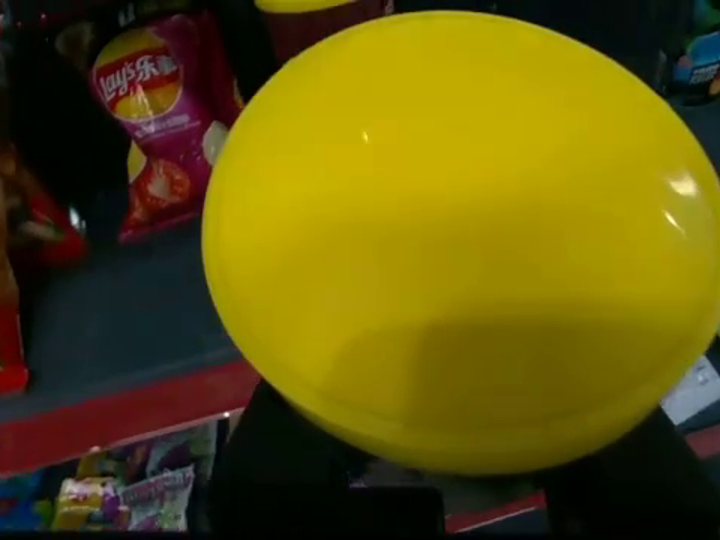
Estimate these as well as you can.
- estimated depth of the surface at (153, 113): 42.1 cm.
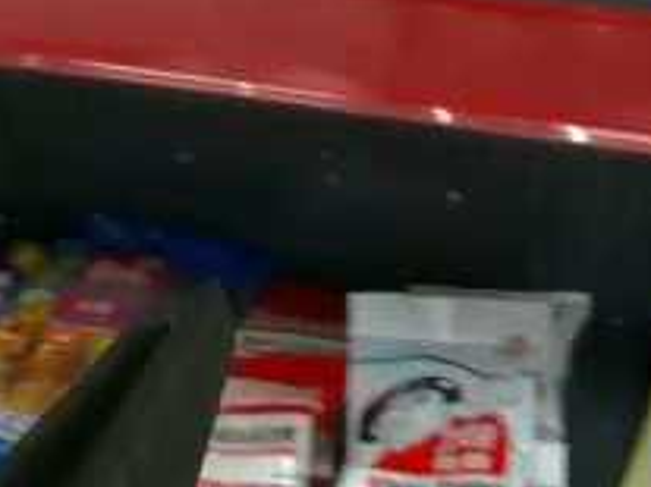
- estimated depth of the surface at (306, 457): 68.4 cm.
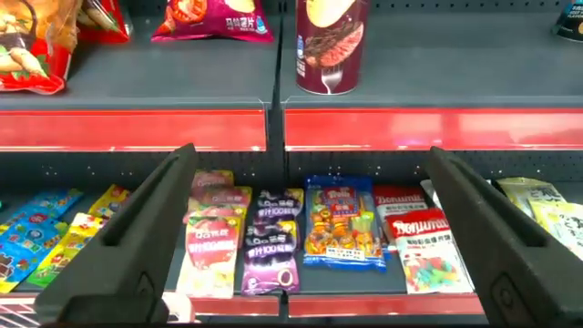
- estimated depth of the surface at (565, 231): 63.5 cm.
